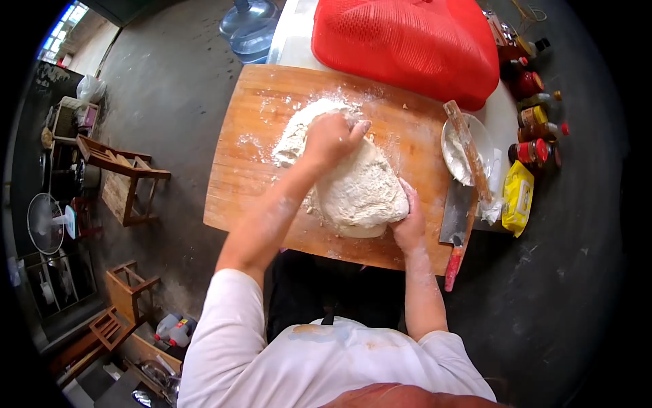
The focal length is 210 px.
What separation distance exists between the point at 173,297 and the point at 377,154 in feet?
4.754

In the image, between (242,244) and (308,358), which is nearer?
(308,358)

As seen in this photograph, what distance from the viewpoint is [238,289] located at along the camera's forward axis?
24.0 cm

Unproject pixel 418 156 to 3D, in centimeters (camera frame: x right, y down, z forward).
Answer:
(22.5, -10.9, 42.5)

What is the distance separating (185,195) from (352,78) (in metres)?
1.046

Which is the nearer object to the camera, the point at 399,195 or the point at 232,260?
the point at 232,260

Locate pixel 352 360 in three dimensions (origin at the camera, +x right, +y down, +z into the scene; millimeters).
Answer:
(44, 204, 213)

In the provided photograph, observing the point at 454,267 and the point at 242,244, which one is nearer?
the point at 242,244

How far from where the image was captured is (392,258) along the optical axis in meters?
0.449

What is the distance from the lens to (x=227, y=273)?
10.09 inches

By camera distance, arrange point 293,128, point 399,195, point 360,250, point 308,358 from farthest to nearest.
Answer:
point 360,250
point 293,128
point 399,195
point 308,358

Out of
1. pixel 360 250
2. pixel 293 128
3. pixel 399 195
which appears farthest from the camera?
pixel 360 250

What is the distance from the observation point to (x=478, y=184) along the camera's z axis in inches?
13.90

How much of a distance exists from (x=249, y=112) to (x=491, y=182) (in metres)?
0.650

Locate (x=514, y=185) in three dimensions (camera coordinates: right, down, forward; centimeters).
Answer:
(58.4, -5.8, 41.1)

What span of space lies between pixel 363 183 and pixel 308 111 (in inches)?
7.89

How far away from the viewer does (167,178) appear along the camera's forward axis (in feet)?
3.188

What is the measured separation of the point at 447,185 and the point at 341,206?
282 mm

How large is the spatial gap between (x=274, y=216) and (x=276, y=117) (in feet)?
0.825

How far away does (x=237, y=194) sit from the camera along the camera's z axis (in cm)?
44.7

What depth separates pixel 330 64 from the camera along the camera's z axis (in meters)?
0.415

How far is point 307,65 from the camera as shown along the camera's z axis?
0.431m

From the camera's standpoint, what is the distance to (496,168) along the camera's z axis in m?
0.423
